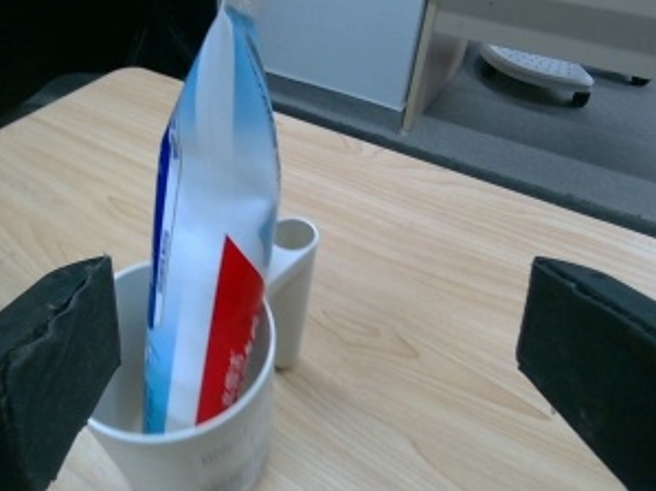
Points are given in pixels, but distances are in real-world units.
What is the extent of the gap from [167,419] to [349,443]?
106mm

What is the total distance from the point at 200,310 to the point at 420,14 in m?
1.425

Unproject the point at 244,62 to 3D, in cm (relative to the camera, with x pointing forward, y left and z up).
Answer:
(13.1, 2.3, 5.1)

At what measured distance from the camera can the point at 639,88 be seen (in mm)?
1941

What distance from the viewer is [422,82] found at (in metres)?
1.533

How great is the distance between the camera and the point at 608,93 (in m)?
1.904

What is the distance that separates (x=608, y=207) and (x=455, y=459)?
4.509 ft

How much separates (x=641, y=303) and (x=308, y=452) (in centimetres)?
19.1

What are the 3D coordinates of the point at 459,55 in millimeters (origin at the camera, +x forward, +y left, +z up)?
(1874, -495, 723)

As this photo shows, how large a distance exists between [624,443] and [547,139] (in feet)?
5.697

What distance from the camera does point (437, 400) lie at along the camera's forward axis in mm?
263

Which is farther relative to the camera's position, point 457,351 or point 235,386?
point 457,351

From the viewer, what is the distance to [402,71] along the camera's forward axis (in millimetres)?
1509

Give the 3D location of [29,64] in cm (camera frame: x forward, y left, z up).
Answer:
(134.4, 89.8, 54.7)

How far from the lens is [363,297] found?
0.311 m

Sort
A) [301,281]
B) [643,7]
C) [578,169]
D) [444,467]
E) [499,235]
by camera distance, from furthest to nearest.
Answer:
[578,169], [643,7], [499,235], [444,467], [301,281]

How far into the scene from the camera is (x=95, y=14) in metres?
1.460

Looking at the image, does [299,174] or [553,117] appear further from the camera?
[553,117]

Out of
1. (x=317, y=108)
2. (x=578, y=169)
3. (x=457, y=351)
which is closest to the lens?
(x=457, y=351)

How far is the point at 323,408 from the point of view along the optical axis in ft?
0.827

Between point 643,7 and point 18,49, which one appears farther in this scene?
point 18,49

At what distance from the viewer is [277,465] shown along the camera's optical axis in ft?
0.751

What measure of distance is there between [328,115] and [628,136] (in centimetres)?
99.2
